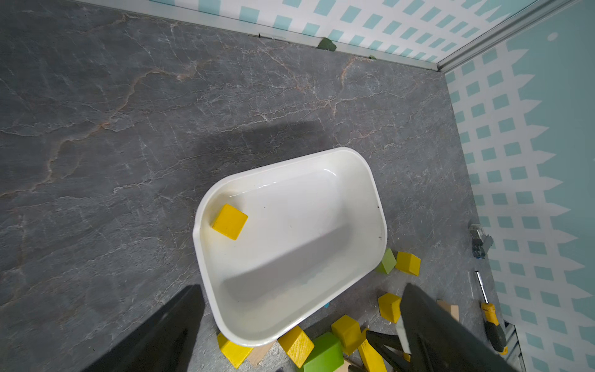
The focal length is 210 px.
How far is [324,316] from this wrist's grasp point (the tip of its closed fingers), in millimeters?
261

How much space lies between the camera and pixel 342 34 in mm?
425

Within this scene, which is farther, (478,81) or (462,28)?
(478,81)

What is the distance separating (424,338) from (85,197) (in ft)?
0.959

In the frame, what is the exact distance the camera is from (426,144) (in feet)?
1.672

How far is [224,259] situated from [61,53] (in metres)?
0.264

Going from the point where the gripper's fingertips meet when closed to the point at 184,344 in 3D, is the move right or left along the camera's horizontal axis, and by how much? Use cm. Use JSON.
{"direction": "left", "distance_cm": 4.7}

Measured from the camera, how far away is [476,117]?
59.5 centimetres

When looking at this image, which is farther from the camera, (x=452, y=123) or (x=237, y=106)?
(x=452, y=123)

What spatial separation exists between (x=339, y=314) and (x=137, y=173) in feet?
1.079

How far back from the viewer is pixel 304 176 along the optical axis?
325mm

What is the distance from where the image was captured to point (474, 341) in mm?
64

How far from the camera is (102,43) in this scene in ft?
0.752

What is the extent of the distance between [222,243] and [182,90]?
0.614 ft

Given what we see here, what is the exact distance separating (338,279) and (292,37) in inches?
15.74

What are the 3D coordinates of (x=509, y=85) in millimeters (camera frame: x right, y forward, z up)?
(534, 529, 228)

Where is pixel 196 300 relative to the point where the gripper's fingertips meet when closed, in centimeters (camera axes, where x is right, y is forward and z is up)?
(-4.6, -0.4, 0.1)

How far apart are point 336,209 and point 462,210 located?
0.422 m

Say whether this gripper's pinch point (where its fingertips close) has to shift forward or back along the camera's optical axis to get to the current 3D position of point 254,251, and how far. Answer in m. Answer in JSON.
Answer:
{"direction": "forward", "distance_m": 0.178}

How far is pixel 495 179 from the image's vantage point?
0.580m

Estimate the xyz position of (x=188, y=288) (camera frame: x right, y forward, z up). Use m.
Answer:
(-0.047, 0.088, -0.043)

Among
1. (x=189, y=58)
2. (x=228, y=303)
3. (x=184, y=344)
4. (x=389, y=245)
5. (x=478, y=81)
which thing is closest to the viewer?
(x=184, y=344)

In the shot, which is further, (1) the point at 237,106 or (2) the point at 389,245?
(2) the point at 389,245

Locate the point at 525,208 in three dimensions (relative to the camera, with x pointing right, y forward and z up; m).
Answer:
(0.582, 0.534, -0.069)

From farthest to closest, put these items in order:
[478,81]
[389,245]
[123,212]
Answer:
[478,81], [389,245], [123,212]

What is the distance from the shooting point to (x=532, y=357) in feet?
1.849

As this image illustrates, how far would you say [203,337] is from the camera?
0.773ft
